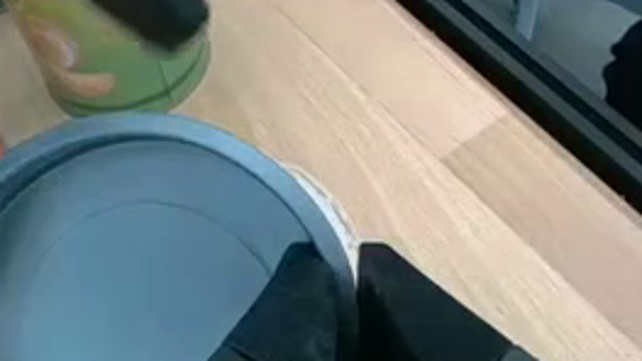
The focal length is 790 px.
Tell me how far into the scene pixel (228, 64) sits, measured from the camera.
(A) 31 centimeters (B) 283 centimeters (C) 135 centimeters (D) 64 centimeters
(A) 31 centimeters
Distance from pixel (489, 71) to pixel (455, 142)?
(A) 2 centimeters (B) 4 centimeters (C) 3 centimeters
(B) 4 centimeters
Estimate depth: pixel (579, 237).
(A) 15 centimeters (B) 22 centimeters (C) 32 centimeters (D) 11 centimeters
(C) 32 centimeters
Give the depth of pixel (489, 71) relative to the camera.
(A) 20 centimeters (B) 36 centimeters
(B) 36 centimeters
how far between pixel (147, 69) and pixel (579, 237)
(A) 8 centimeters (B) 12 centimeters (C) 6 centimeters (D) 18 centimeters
(D) 18 centimeters
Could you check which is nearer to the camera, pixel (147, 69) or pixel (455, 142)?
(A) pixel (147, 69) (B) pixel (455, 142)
(A) pixel (147, 69)
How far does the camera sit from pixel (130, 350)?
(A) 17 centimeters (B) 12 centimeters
(B) 12 centimeters
